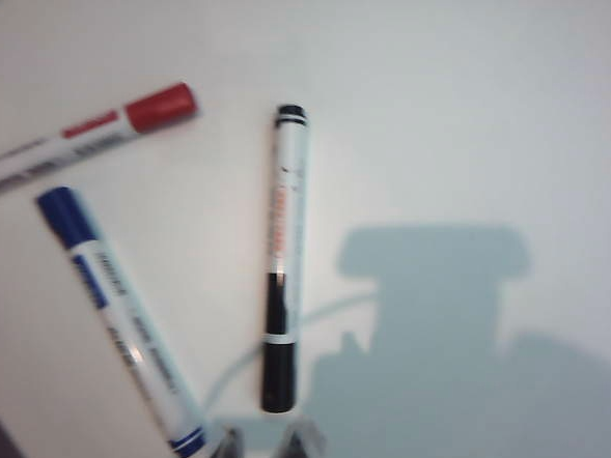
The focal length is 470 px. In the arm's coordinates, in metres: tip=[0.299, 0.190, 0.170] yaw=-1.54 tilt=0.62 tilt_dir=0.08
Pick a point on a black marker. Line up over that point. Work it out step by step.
Black marker: pixel (278, 383)
Going straight down, the gripper lands at: (304, 343)
Offset right in the picture ≈ -0.010 m
Offset up in the picture ≈ -0.016 m
Picture right, in the arm's axes = (cos(yaw), sin(yaw)) = (cos(-1.54), sin(-1.54)) = (0.031, -1.000)
Picture up, in the arm's axes = (-sin(yaw), cos(yaw)) = (1.000, 0.031)
Move = offset right * picture right + offset up * picture up = -0.010 * (0.031, -1.000) + (-0.016) * (1.000, 0.031) = (-0.016, 0.010) m
Goal = tip + move = (0.299, 0.190) + (-0.016, 0.010) = (0.283, 0.200) m
Distance to move = sqrt((-0.016)^2 + 0.010^2) = 0.019 m
Lined up before the move (within 0.02 m)? 0.019 < 0.02, so yes
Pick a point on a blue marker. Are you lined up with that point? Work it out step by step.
Blue marker: pixel (135, 339)
Going straight down, the gripper lands at: (304, 343)
Offset right in the picture ≈ -0.078 m
Offset up in the picture ≈ 0.002 m
Picture right, in the arm's axes = (cos(yaw), sin(yaw)) = (cos(-1.54), sin(-1.54)) = (0.031, -1.000)
Picture up, in the arm's axes = (-sin(yaw), cos(yaw)) = (1.000, 0.031)
Move = offset right * picture right + offset up * picture up = -0.078 * (0.031, -1.000) + 0.002 * (1.000, 0.031) = (0.000, 0.078) m
Goal = tip + move = (0.299, 0.190) + (0.000, 0.078) = (0.299, 0.268) m
Distance to move = sqrt(0.000^2 + 0.078^2) = 0.078 m
Lined up (within 0.02 m)? 0.078 >= 0.02, so no
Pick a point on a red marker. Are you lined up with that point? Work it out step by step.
Red marker: pixel (144, 114)
Going straight down, the gripper lands at: (304, 343)
Offset right in the picture ≈ -0.078 m
Offset up in the picture ≈ 0.109 m
Picture right, in the arm's axes = (cos(yaw), sin(yaw)) = (cos(-1.54), sin(-1.54)) = (0.031, -1.000)
Picture up, in the arm's axes = (-sin(yaw), cos(yaw)) = (1.000, 0.031)
Move = offset right * picture right + offset up * picture up = -0.078 * (0.031, -1.000) + 0.109 * (1.000, 0.031) = (0.107, 0.081) m
Goal = tip + move = (0.299, 0.190) + (0.107, 0.081) = (0.406, 0.271) m
Distance to move = sqrt(0.107^2 + 0.081^2) = 0.134 m
Lined up (within 0.02 m)? 0.134 >= 0.02, so no
